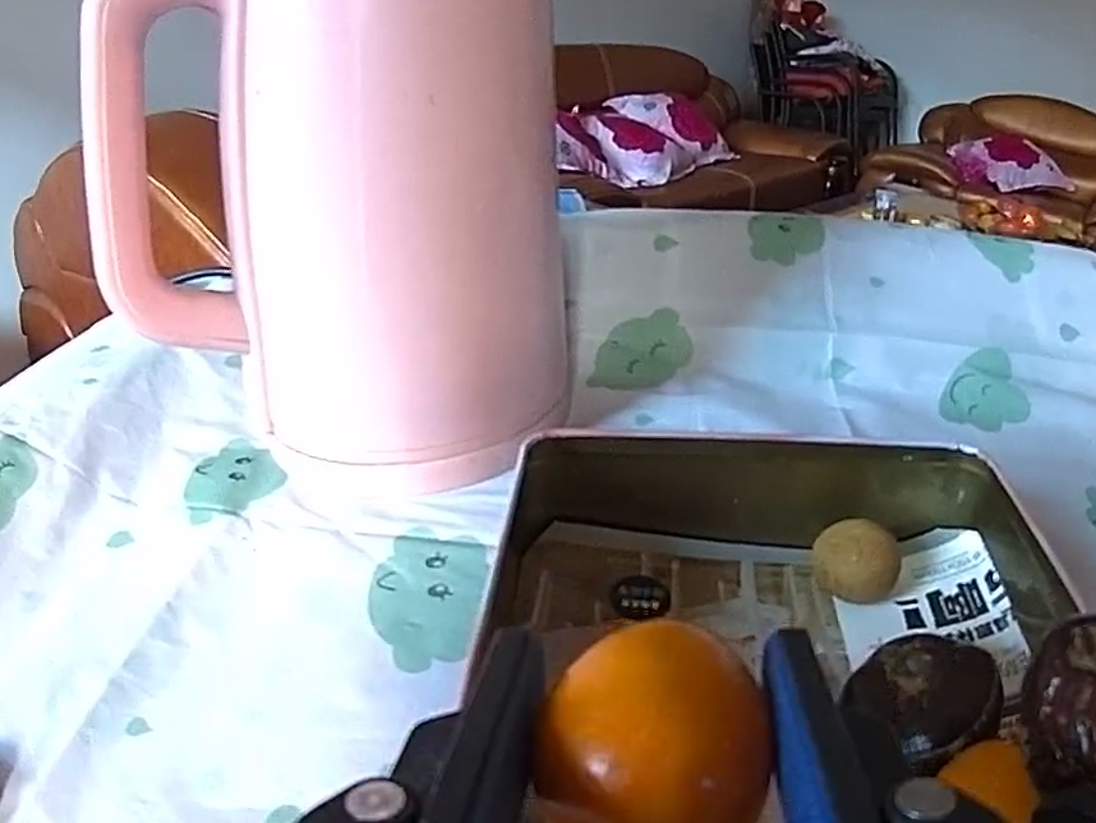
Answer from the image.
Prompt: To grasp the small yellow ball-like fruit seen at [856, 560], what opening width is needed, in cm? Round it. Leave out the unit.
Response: 3

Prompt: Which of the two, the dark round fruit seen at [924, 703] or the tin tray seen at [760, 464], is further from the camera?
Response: tin tray

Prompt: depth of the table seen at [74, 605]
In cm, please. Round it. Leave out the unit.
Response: 21

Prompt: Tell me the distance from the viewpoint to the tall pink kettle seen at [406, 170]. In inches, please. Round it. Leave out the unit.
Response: 9

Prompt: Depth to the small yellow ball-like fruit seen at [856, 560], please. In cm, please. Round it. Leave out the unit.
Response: 23

